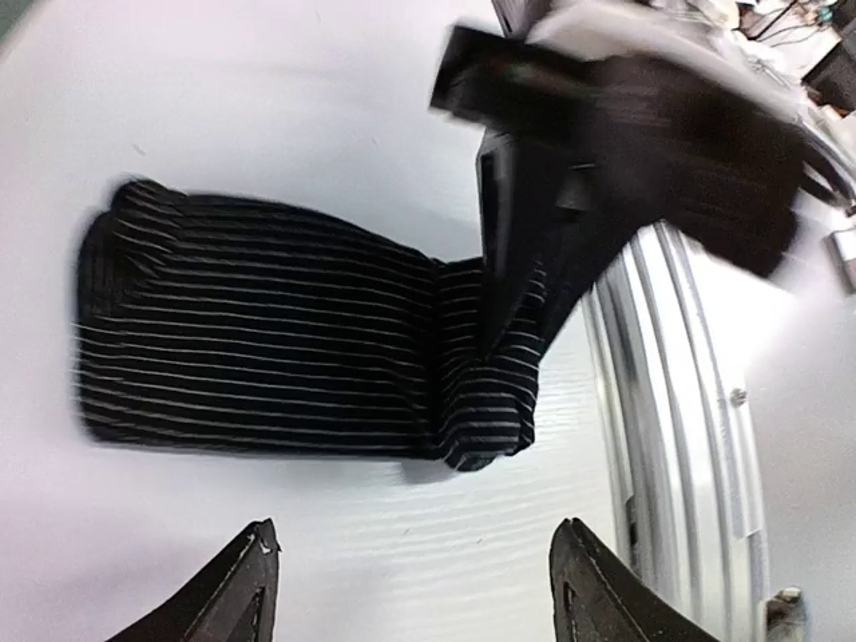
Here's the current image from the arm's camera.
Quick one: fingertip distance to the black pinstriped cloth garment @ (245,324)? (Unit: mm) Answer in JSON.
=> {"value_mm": 117}
